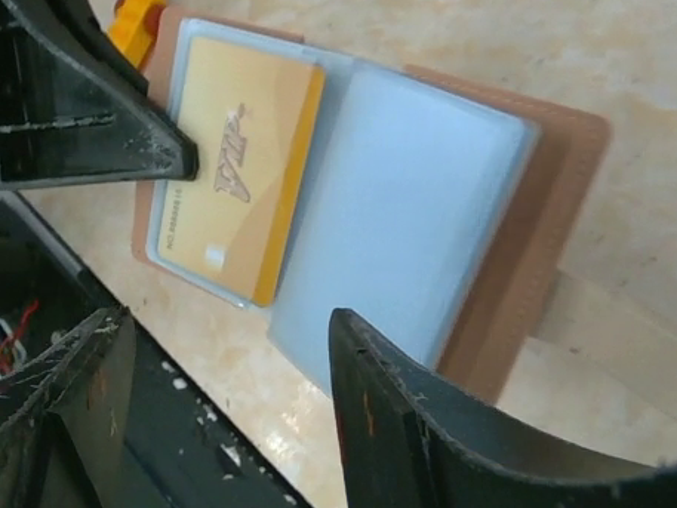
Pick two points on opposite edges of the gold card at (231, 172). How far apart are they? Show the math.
Physical span ≈ 8.4 cm
Endpoints: (207, 277), (259, 51)
Apparent span = sqrt((259 - 207)^2 + (277 - 51)^2) = 232 px
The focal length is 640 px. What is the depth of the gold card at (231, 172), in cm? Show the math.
Depth = focal length * physical span / apparent span = 640 * 8.4 / 232 = 23.2 cm
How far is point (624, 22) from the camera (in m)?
0.312
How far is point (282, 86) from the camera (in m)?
0.211
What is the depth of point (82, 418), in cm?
9.9
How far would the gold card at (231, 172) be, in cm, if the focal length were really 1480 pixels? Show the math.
Depth = focal length * physical span / apparent span = 1480 * 8.4 / 232 = 53.6 cm
